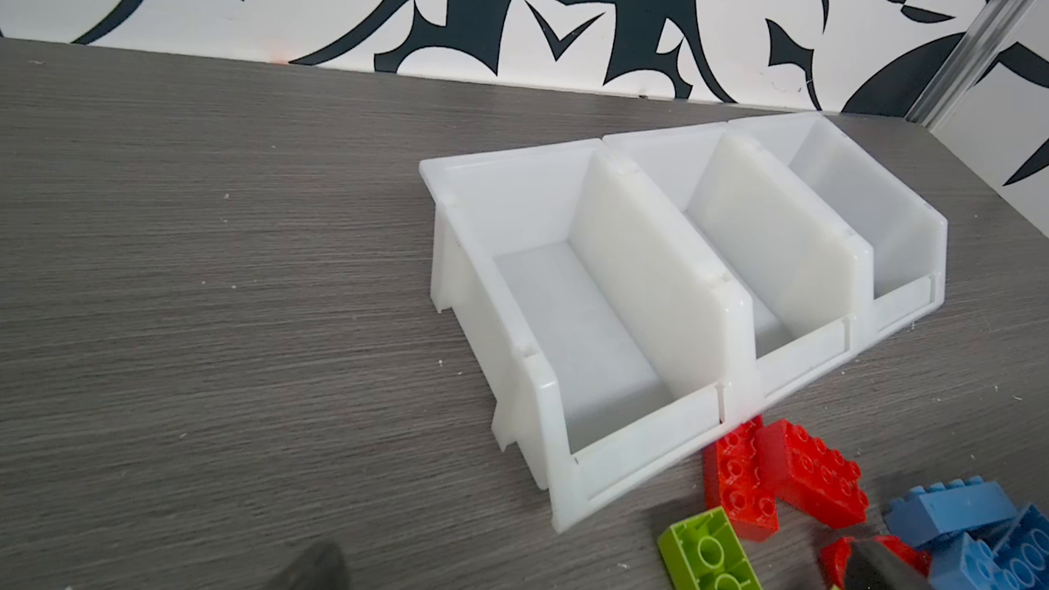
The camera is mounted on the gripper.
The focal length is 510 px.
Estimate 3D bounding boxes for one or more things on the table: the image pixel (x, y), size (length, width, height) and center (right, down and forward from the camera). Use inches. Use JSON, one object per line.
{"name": "red toy brick", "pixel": [811, 476], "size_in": [2.5, 1.1, 1.4], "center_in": [6.2, 3.8, 10.8]}
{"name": "white plastic bin", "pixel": [624, 303], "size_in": [14.3, 7.2, 3.3], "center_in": [5.3, -0.8, 13.4]}

